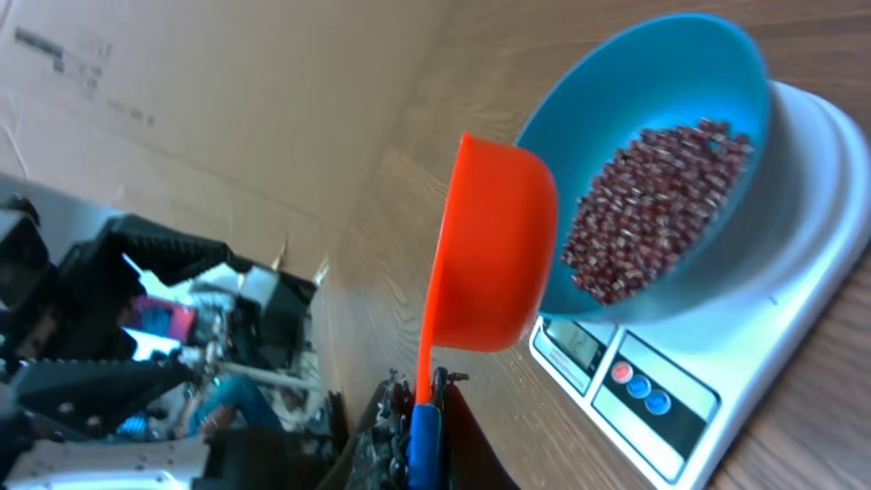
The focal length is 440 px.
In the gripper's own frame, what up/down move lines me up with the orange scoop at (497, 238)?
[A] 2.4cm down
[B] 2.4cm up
[B]
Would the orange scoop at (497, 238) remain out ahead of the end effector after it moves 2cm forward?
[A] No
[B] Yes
[B]
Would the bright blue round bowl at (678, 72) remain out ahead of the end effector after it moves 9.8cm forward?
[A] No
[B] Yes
[B]
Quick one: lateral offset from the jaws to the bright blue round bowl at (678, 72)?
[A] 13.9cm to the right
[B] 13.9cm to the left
[A]
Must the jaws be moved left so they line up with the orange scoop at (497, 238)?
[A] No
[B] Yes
[A]
